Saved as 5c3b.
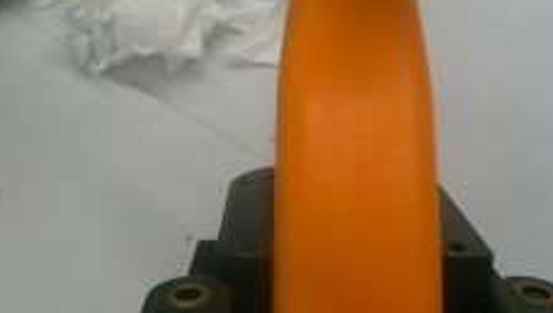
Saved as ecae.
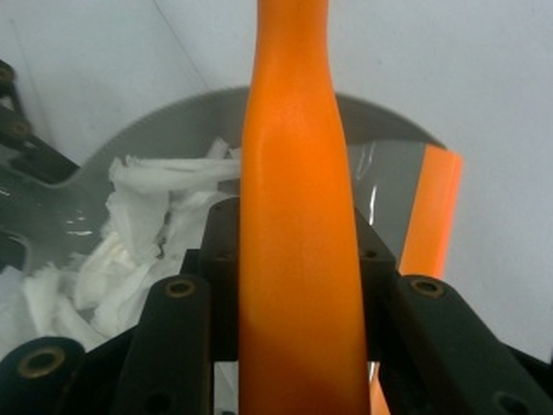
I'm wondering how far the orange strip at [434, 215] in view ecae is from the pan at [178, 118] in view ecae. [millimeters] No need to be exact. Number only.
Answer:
113
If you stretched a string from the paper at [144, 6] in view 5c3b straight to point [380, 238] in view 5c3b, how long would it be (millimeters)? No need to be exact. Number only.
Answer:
218
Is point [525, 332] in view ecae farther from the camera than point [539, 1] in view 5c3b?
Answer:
No.
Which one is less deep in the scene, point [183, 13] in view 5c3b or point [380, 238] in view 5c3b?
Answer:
point [380, 238] in view 5c3b
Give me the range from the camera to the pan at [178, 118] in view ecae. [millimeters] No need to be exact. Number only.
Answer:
158
